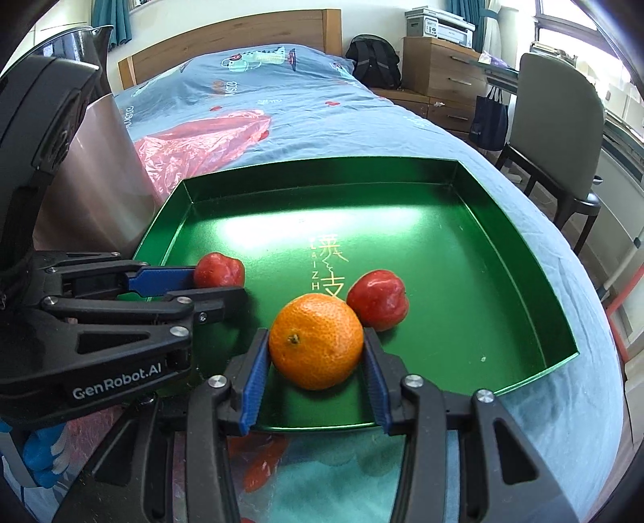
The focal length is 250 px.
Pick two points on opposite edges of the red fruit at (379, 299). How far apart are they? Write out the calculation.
Actual size ≈ 3.2 cm
Opposite edges: (362, 276), (397, 324)
Size in pixels = √((397 − 362)² + (324 − 276)²) = 59 px
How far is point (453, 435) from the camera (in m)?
0.092
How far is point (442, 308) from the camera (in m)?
0.144
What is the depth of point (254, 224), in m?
0.209
